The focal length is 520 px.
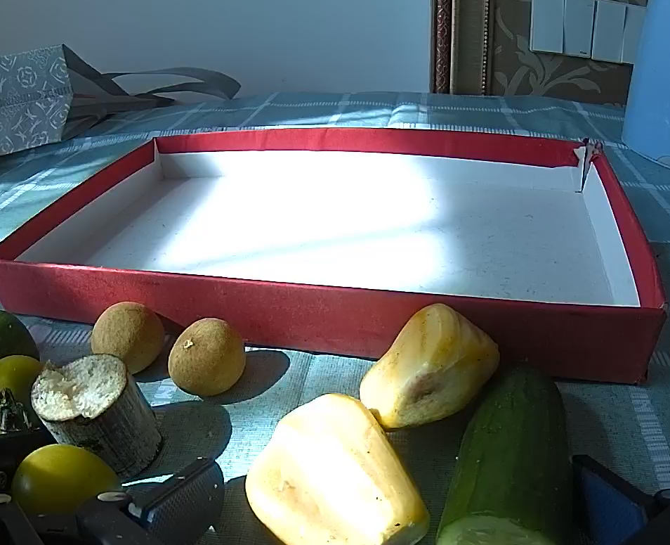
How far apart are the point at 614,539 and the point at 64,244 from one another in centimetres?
31.4

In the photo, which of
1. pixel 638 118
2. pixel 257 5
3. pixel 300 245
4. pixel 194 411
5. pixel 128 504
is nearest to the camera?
pixel 128 504

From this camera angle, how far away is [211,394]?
0.185m

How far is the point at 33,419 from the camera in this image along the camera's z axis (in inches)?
6.10

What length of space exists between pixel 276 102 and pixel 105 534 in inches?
22.69

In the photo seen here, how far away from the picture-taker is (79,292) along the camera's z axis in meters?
0.218

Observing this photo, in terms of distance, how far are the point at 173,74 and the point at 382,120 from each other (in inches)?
12.09

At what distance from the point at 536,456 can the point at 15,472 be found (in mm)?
147

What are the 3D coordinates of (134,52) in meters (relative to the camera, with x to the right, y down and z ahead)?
(-0.332, -0.364, 0.766)

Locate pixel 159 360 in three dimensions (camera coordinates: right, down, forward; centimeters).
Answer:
(-7.3, 3.5, 20.8)

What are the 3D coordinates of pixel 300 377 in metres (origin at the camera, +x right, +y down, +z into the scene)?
(-0.013, 0.039, 0.195)

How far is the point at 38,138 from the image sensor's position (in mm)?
528

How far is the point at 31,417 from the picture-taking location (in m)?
0.155

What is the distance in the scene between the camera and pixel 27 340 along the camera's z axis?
0.191 metres

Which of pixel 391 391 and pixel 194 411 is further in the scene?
pixel 194 411

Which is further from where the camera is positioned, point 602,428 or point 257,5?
point 257,5

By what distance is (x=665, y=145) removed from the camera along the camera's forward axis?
1.278 feet

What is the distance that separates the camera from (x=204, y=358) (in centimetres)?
17.9

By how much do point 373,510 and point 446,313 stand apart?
0.062m

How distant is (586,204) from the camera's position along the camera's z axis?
0.300 metres

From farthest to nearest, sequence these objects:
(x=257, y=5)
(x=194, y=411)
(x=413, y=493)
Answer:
1. (x=257, y=5)
2. (x=194, y=411)
3. (x=413, y=493)

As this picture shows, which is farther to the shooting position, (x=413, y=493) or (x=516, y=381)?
(x=516, y=381)

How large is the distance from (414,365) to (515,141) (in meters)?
0.237
